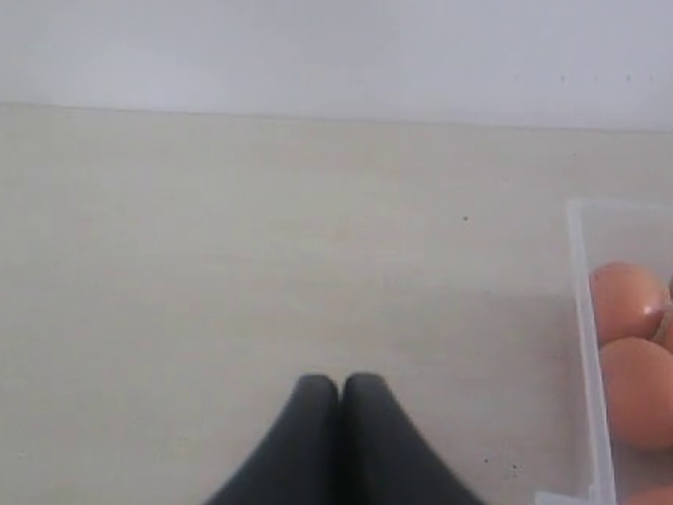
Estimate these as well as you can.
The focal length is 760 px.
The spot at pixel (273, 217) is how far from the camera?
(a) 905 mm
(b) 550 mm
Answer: b
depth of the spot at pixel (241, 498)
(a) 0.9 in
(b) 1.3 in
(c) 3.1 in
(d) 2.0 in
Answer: c
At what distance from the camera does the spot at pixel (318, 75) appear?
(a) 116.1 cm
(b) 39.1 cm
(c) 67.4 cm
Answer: c
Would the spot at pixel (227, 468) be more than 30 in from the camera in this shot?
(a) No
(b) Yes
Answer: a
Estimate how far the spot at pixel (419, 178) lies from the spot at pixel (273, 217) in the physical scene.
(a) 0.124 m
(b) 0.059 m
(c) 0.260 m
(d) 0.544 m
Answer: a
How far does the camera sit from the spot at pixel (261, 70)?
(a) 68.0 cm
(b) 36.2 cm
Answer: a
